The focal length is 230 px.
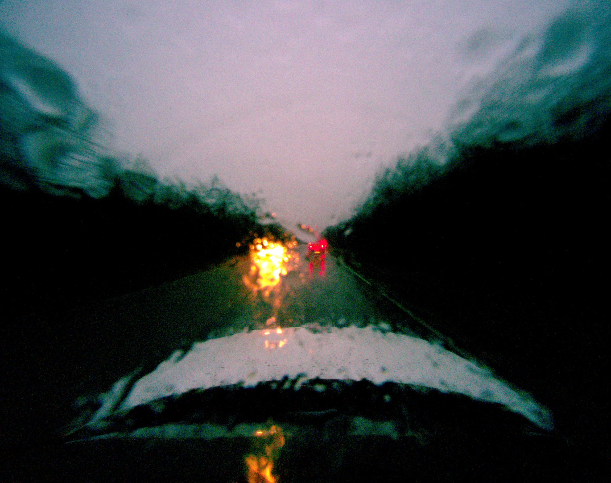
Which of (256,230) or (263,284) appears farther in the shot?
(256,230)

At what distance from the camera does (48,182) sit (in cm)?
967

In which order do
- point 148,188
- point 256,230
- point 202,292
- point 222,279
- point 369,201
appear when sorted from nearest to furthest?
point 202,292
point 222,279
point 148,188
point 369,201
point 256,230

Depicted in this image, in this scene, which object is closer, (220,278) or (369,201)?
(220,278)

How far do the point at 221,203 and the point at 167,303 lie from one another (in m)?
29.2

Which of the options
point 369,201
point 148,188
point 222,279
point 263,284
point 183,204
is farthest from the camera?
point 369,201

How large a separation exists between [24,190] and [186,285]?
9.17m

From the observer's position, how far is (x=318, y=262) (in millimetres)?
22071

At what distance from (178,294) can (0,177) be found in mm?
8629

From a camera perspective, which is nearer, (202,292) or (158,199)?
(202,292)

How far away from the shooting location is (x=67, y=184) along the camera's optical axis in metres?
9.89

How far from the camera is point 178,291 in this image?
24.0 feet

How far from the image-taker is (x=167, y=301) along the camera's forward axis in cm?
597

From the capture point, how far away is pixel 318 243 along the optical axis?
2242 cm

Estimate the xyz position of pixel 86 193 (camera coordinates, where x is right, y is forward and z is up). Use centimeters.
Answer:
(-1248, 1279, 255)

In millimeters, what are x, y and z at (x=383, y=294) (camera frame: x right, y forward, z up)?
(2093, 6522, -1532)

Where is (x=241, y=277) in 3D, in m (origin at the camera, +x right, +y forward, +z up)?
(-2.99, 10.04, -1.60)

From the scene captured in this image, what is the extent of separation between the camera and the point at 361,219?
103ft

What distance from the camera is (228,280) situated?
935cm

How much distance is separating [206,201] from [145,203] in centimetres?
859

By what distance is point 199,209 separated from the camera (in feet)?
70.4

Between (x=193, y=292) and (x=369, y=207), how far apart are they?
2546cm

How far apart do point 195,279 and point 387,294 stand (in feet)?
25.3
